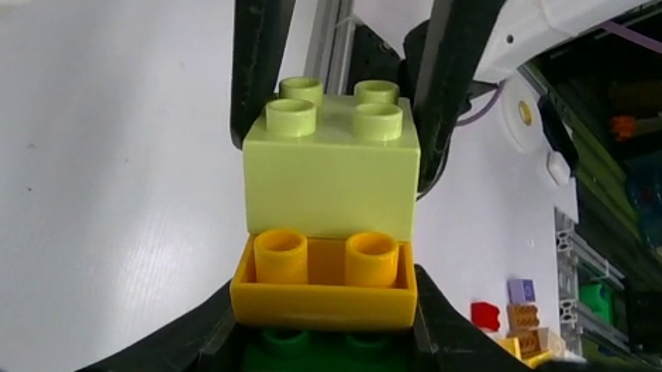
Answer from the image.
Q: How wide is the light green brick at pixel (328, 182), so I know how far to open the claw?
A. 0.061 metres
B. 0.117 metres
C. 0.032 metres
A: C.
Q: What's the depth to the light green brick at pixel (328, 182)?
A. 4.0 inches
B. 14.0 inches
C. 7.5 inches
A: A.
